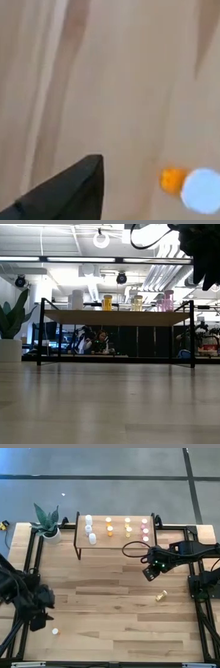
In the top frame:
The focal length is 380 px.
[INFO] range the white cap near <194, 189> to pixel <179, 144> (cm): 7.1
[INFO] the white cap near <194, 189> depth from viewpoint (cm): 23.1
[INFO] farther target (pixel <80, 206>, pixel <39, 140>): pixel <39, 140>
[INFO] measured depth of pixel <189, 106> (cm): 30.1
